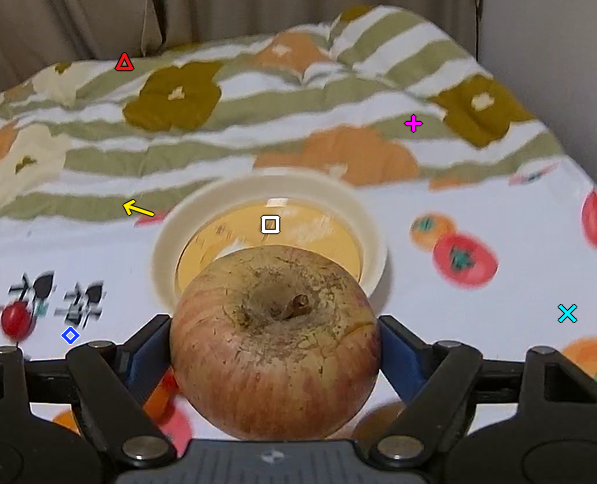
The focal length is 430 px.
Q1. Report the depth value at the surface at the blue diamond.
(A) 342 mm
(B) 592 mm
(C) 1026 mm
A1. A

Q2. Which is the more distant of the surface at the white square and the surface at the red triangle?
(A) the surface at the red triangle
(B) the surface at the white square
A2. A

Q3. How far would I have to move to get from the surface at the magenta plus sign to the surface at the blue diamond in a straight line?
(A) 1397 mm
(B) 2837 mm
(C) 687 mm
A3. C

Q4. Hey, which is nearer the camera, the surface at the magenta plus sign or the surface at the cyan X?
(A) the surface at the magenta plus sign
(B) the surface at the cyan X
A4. B

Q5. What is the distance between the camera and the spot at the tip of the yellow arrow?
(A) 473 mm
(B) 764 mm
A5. B

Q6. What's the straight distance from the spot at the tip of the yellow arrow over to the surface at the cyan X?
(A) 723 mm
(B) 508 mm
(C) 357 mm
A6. A

